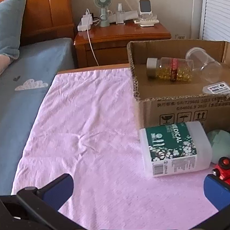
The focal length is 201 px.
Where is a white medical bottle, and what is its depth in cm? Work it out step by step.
Position in the image: (174, 148)
Edge pixels: (142, 153), (209, 143)
Apparent span = sqrt((209 - 142)^2 + (153 - 143)^2) = 68 px
Actual span ≈ 8.3 cm
Distance = focal length * actual span / apparent span = 201 * 8.3 / 68 = 24.5 cm
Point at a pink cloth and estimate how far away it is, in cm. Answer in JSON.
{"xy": [87, 136], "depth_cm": 30.7}
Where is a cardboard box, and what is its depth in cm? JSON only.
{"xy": [211, 112], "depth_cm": 26.8}
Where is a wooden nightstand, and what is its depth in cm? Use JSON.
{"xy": [122, 39], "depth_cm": 88.9}
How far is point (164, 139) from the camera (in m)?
0.245
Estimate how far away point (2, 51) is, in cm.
71.5
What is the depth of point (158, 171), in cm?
23.6
